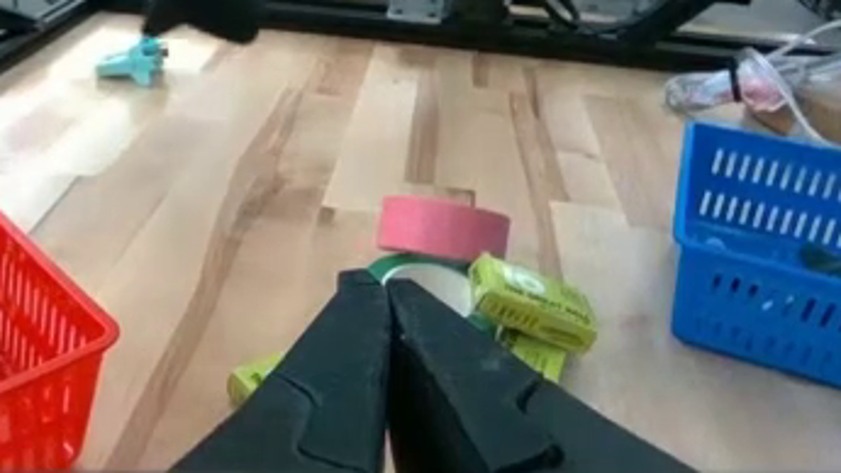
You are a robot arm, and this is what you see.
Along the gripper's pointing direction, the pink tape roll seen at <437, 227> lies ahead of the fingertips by 0.222 metres.
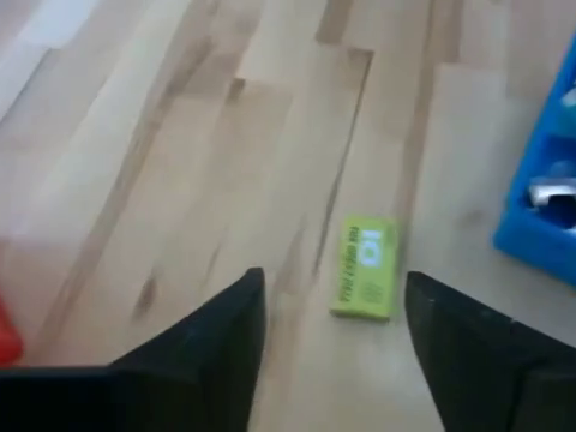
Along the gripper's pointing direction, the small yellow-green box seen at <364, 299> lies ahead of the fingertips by 0.077 metres.
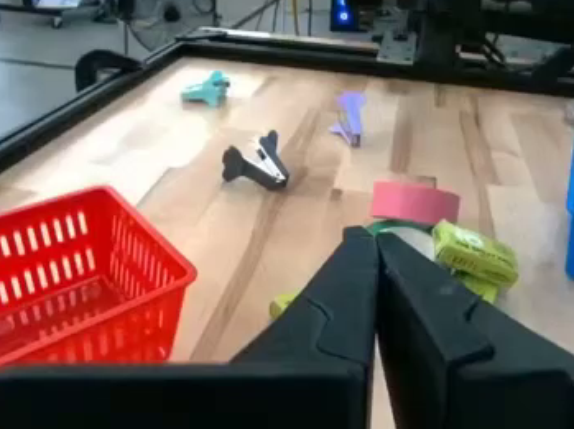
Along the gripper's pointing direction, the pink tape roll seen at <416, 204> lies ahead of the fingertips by 0.221 metres.
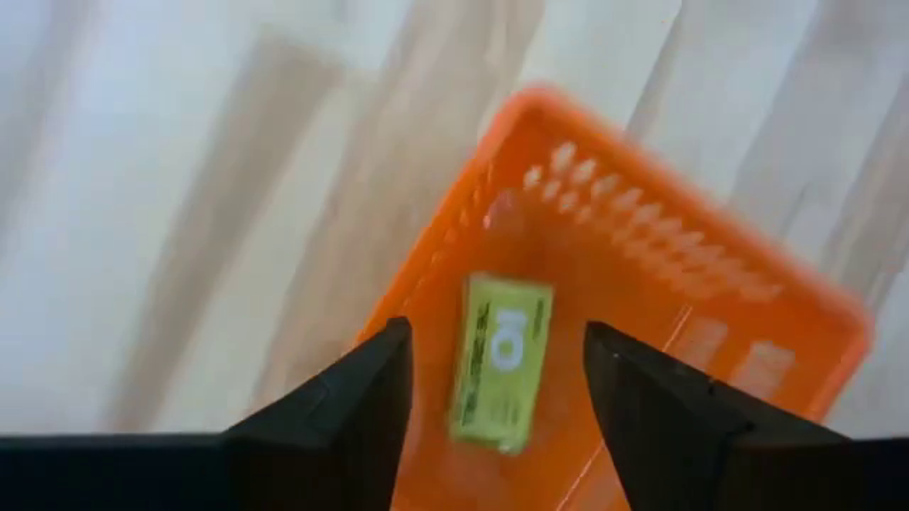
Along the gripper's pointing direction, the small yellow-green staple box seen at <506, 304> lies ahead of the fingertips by 0.028 metres.
